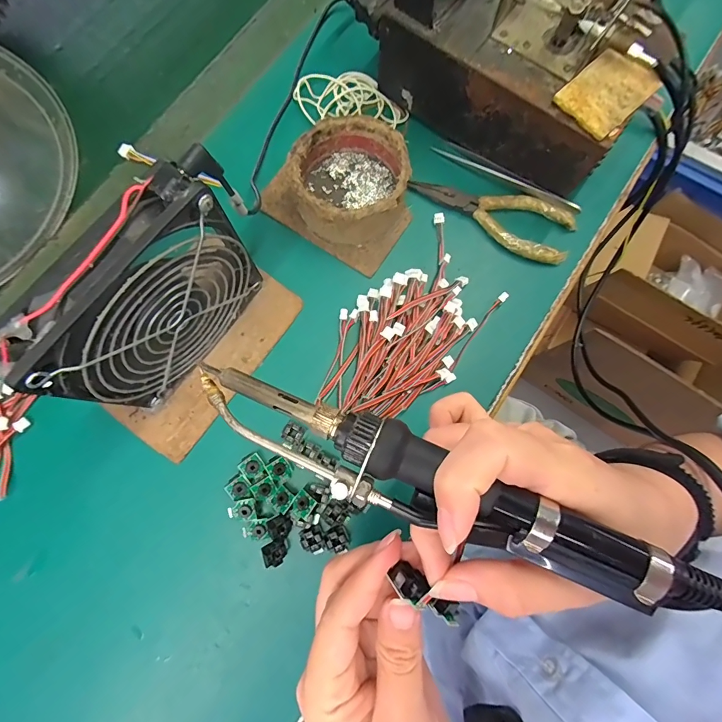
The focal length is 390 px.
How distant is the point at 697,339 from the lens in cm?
69.6

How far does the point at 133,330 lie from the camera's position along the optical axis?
201mm

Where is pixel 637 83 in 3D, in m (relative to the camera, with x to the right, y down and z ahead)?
(0.176, -0.176, 0.245)

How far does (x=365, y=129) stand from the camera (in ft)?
0.935

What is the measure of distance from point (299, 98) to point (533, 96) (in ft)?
0.597

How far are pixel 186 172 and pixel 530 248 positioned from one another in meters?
0.240

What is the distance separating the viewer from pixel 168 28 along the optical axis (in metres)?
0.340

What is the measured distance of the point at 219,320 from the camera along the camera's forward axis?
269 mm

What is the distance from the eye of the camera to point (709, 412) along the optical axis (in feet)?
2.132

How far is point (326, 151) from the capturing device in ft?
1.016

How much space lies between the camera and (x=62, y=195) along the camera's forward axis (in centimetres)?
28.9

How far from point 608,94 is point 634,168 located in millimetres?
107

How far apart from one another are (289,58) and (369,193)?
0.147 meters

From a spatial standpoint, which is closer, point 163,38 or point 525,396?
point 163,38

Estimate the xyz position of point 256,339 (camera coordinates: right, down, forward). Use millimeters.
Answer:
(-76, -15, 289)

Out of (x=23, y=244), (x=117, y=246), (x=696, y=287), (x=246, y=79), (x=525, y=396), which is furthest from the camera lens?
(x=525, y=396)

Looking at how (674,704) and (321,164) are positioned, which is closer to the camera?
(674,704)

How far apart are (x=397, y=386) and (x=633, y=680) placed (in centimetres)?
19.4

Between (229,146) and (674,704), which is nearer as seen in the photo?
(674,704)

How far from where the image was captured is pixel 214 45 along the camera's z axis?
33.8 centimetres

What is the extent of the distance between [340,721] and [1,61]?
0.345m

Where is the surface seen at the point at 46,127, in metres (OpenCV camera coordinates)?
(-0.196, -0.145, 0.247)

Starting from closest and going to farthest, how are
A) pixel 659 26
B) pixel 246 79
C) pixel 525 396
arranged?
pixel 659 26 < pixel 246 79 < pixel 525 396
